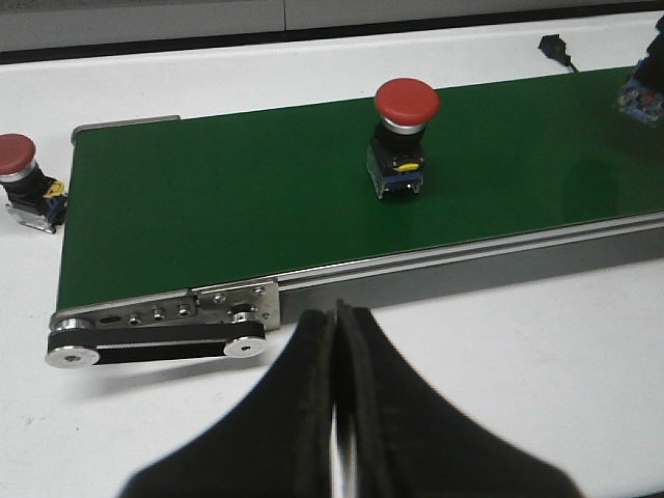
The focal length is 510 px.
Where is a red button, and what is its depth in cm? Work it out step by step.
Location: (407, 101)
Edge pixels: (375, 101), (439, 101)
Apparent span = 439 − 375 = 64 px
Physical span ≈ 3.7 cm
Depth = focal length × physical span / apparent span = 510 × 3.7 / 64 = 29.5 cm
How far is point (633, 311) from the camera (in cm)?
38.0
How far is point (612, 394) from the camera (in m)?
0.344
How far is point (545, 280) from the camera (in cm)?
39.3
